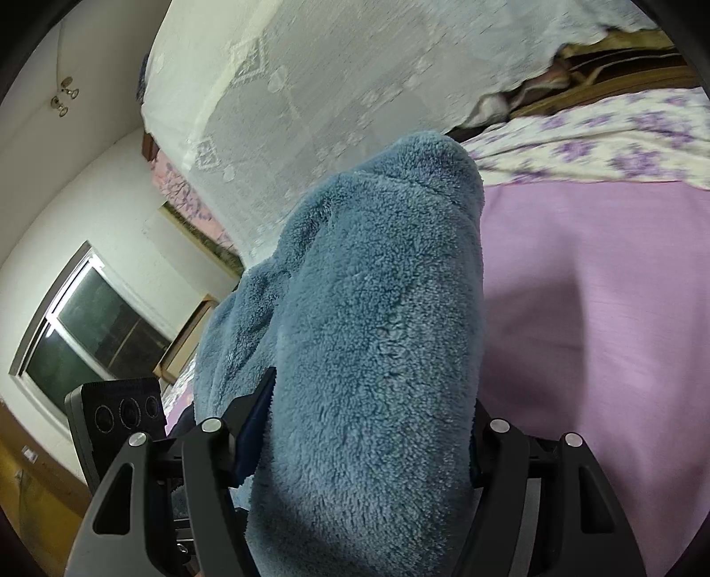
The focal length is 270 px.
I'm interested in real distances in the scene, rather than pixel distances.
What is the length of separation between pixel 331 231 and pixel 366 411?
7.1 cm

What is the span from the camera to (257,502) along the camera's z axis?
74mm

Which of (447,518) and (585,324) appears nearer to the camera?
(447,518)

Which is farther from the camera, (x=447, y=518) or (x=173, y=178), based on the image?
(x=173, y=178)

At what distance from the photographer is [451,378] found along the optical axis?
0.076 metres

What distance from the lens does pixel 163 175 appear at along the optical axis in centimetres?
125.7

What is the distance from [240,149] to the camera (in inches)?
29.51

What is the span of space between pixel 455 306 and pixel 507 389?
0.377ft

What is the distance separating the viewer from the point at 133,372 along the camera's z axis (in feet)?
4.421

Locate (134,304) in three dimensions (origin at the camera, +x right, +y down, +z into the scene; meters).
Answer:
(-1.465, 0.017, 1.353)

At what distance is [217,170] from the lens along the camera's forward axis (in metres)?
0.856

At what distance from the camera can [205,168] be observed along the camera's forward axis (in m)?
0.871

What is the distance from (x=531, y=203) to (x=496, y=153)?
0.509 ft

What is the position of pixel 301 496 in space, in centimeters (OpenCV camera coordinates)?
(-1.8, 6.1, 6.9)

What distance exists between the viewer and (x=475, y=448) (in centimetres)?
7.2

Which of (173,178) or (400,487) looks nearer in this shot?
(400,487)

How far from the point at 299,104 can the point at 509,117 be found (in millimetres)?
514
